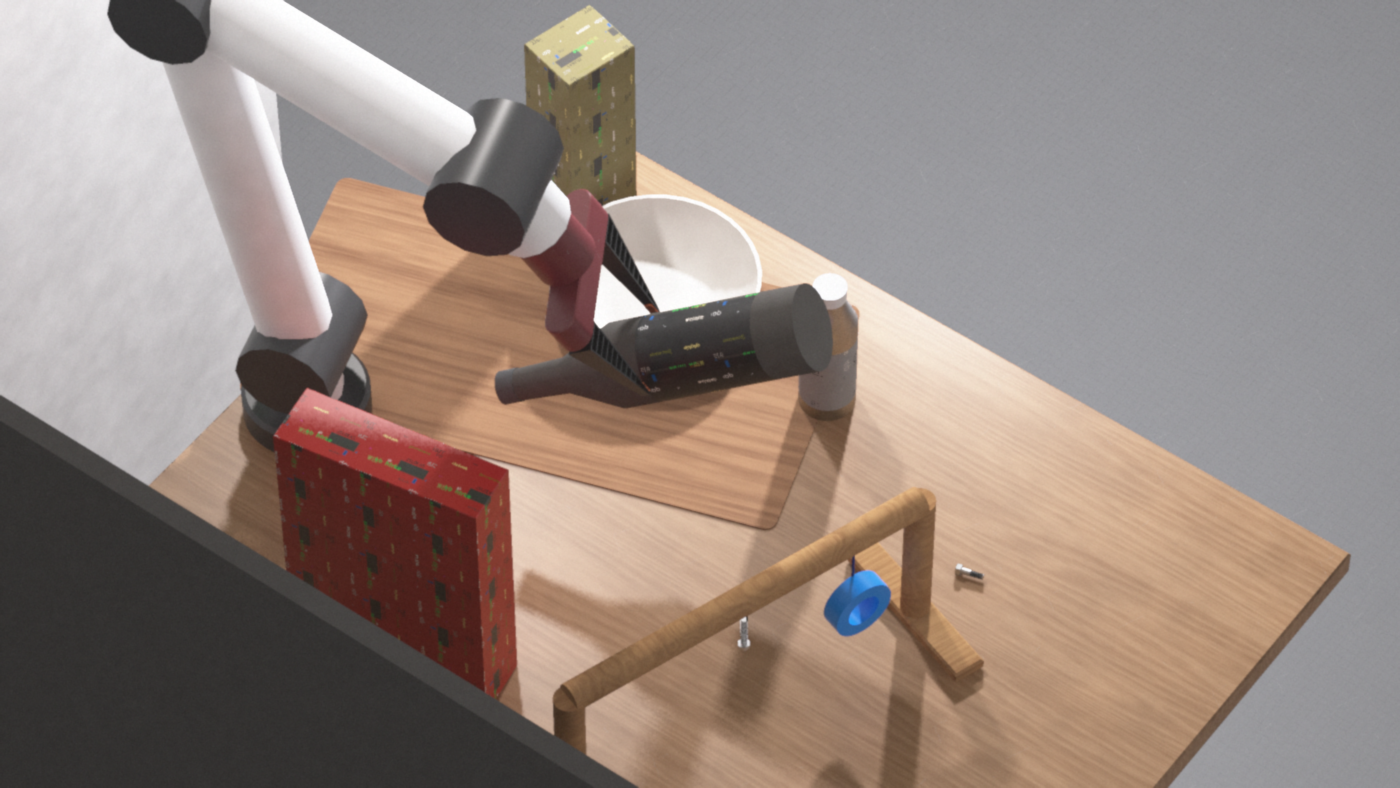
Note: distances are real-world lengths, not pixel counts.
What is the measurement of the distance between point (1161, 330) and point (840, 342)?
4.161ft

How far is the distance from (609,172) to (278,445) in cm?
58.5

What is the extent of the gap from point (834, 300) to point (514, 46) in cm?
156.6

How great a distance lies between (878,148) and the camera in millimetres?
6359

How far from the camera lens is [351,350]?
5.003 meters

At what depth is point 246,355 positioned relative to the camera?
496.2cm

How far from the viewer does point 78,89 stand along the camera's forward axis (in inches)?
208.72

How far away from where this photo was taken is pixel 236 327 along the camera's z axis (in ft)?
19.049

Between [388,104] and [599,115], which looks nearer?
[388,104]

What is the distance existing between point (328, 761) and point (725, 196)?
6.150 ft

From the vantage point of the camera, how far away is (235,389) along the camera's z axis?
19.266 feet

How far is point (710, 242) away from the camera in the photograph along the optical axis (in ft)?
16.975

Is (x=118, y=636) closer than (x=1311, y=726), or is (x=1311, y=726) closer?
(x=118, y=636)

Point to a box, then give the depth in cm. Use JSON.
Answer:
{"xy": [587, 103], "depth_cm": 507.8}

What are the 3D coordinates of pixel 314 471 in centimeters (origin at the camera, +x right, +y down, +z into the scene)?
(-32.0, 6.4, 471.9)

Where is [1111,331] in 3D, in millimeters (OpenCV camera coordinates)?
(449, -68, 6195)

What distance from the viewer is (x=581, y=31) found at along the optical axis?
5.080 metres

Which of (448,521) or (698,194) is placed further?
(698,194)
